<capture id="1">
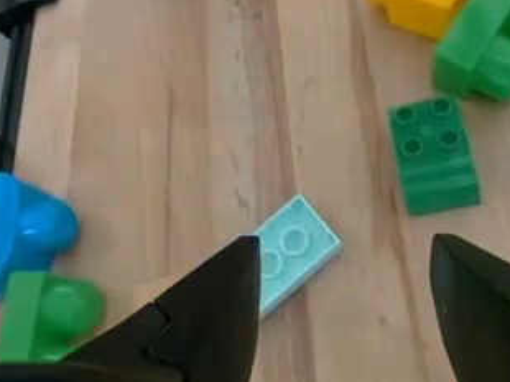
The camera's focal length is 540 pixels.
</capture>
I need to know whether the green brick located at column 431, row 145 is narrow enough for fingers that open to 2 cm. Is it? nope
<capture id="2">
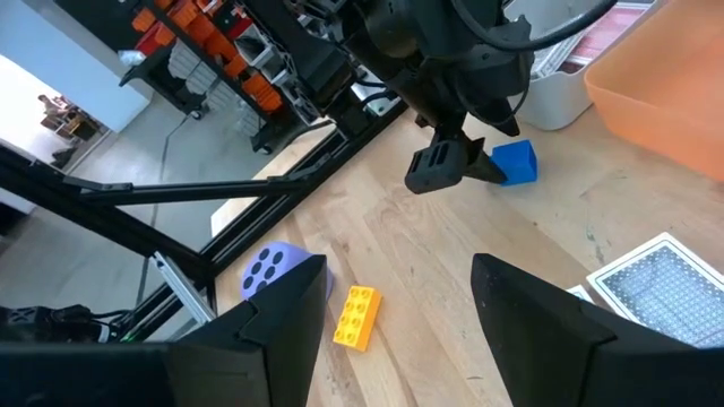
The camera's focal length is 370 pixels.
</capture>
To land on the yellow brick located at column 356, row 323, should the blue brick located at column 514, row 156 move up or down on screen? down
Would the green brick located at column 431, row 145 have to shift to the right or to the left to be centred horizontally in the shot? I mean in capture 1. left
